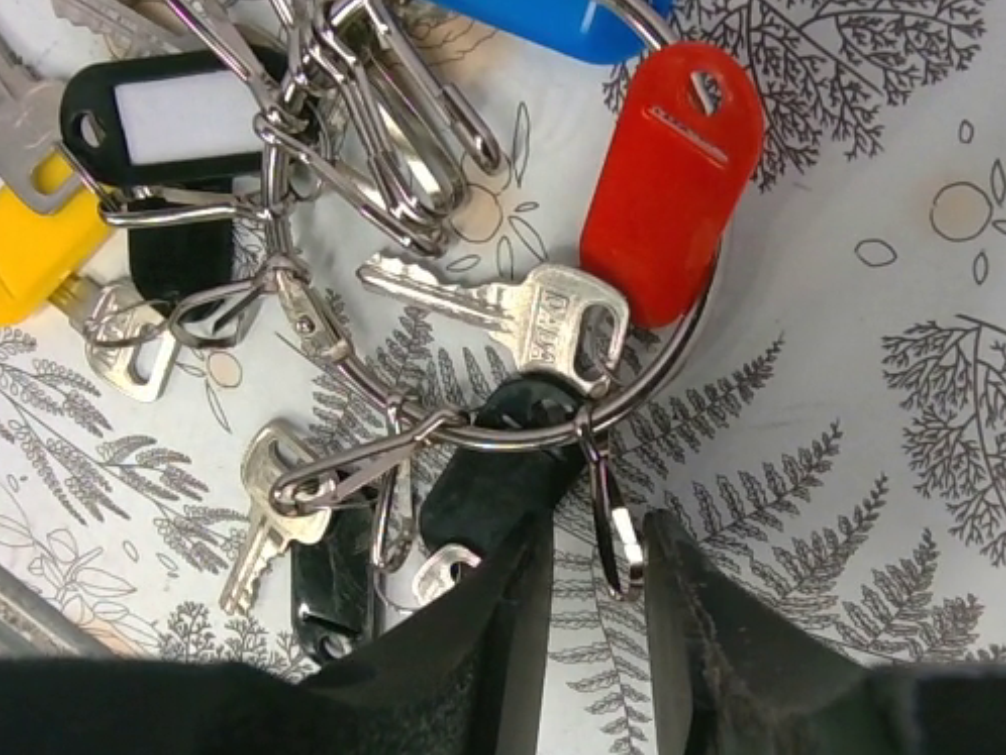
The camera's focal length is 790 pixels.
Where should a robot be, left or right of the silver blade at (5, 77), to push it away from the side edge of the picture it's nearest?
left
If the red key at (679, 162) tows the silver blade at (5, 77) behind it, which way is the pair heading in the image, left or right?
right
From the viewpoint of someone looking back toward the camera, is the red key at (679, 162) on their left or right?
left
